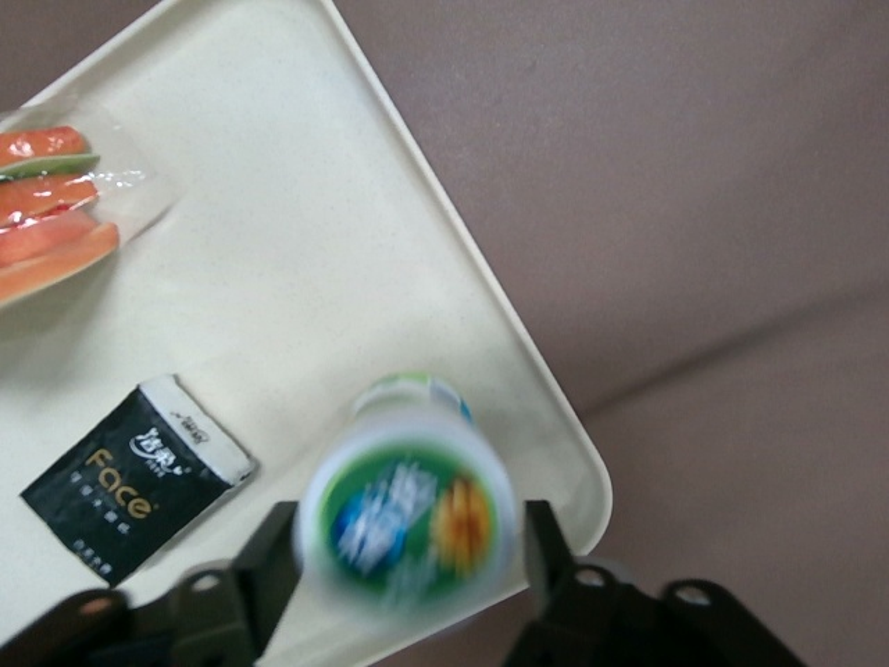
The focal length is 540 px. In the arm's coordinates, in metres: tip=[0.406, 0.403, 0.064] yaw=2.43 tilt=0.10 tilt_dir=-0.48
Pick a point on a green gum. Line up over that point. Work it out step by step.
Green gum: pixel (407, 512)
Spot straight below the gripper: (417, 518)
Error right in the image ≈ 0.002 m
Error up in the image ≈ 0.013 m
Image right, in the arm's axes = (cos(yaw), sin(yaw)) = (cos(2.43), sin(2.43)) = (-0.757, 0.653)
Image up, in the arm's axes = (-sin(yaw), cos(yaw)) = (-0.653, -0.757)
Move = error right * image right + error up * image up = 0.002 * (-0.757, 0.653) + 0.013 * (-0.653, -0.757) = (-0.010, -0.009) m
Goal = tip + move = (0.406, 0.403) + (-0.010, -0.009) = (0.396, 0.394) m
Length of the move = sqrt((-0.010)^2 + (-0.009)^2) = 0.013 m
Lined up already (within 0.02 m)? 0.013 < 0.02, so yes
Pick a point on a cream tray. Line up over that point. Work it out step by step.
Cream tray: pixel (278, 250)
Spot straight below the gripper: (417, 518)
Error right in the image ≈ -0.065 m
Error up in the image ≈ 0.079 m
Image right, in the arm's axes = (cos(yaw), sin(yaw)) = (cos(2.43), sin(2.43)) = (-0.757, 0.653)
Image up, in the arm's axes = (-sin(yaw), cos(yaw)) = (-0.653, -0.757)
Move = error right * image right + error up * image up = -0.065 * (-0.757, 0.653) + 0.079 * (-0.653, -0.757) = (-0.002, -0.102) m
Goal = tip + move = (0.406, 0.403) + (-0.002, -0.102) = (0.404, 0.301) m
Length of the move = sqrt((-0.002)^2 + (-0.102)^2) = 0.102 m
Lined up already (within 0.02 m)? 0.102 >= 0.02, so no
